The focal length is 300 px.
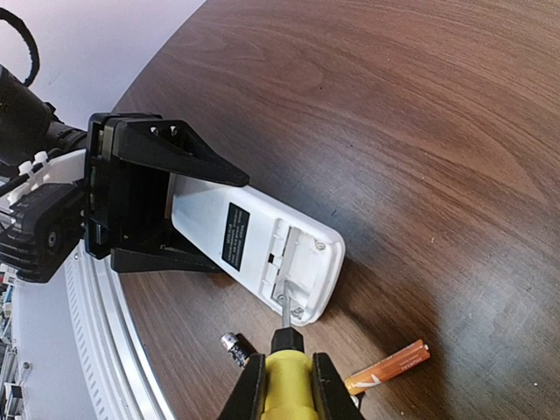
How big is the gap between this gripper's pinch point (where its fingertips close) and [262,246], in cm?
6.9

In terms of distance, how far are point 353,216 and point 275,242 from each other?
51 mm

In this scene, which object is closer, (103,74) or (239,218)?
(239,218)

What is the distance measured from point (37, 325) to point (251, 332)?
513 millimetres

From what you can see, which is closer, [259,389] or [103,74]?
[259,389]

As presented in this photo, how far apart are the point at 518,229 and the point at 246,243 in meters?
0.144

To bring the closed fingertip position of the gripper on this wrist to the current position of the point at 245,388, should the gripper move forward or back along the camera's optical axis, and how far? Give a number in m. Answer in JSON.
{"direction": "back", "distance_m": 0.025}

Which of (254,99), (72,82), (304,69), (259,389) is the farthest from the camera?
(72,82)

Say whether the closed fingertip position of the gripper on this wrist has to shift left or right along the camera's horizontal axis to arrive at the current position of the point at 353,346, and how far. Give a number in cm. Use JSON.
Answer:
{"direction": "right", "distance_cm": 3.4}

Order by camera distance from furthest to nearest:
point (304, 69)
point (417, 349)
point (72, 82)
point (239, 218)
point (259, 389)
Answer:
point (72, 82)
point (304, 69)
point (239, 218)
point (417, 349)
point (259, 389)

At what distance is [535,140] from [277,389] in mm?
175

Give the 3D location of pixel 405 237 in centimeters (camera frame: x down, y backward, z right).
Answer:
(1.5, -14.8, 6.4)

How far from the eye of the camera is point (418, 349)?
0.384 feet

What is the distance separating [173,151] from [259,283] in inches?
3.35

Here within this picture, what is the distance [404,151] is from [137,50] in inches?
22.41

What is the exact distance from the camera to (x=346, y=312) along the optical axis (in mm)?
149

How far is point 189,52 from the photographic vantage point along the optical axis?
39.6 centimetres

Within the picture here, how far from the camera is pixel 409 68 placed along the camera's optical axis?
0.182 metres

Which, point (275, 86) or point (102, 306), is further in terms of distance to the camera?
point (102, 306)

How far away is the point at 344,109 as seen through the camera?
200mm

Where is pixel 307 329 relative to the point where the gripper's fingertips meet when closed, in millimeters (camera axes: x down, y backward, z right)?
(13, -65, 11)

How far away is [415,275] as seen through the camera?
13.8 cm

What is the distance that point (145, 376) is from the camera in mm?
207

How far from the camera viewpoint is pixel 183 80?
0.360 meters

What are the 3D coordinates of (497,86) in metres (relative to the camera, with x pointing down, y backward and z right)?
(-0.077, -0.143, 0.135)

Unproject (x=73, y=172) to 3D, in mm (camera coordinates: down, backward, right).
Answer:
(-22, -151, -130)

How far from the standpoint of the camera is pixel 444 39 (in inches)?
6.89
